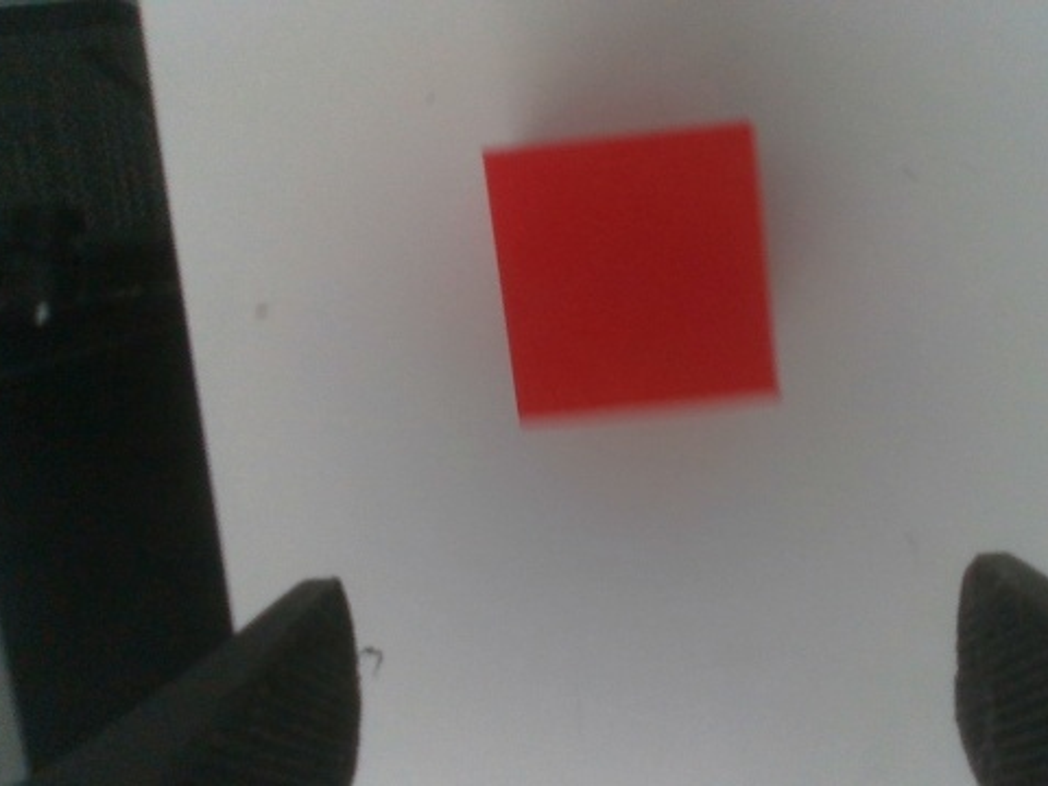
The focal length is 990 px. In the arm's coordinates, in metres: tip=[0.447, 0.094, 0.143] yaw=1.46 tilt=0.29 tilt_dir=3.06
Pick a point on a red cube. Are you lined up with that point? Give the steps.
Red cube: pixel (623, 210)
Where the gripper would land: (660, 473)
Gap right in the picture: about -0.004 m
Gap up in the picture: about 0.056 m
Picture right, in the arm's axes = (cos(yaw), sin(yaw)) = (cos(1.46), sin(1.46)) = (0.111, 0.994)
Picture up, in the arm's axes = (-sin(yaw), cos(yaw)) = (-0.994, 0.111)
Move = gap right * picture right + gap up * picture up = -0.004 * (0.111, 0.994) + 0.056 * (-0.994, 0.111) = (-0.056, 0.002) m
Goal = tip + move = (0.447, 0.094) + (-0.056, 0.002) = (0.391, 0.096) m
Length of the move = sqrt((-0.056)^2 + 0.002^2) = 0.056 m
Lined up (within 0.02 m)? 0.056 >= 0.02, so no
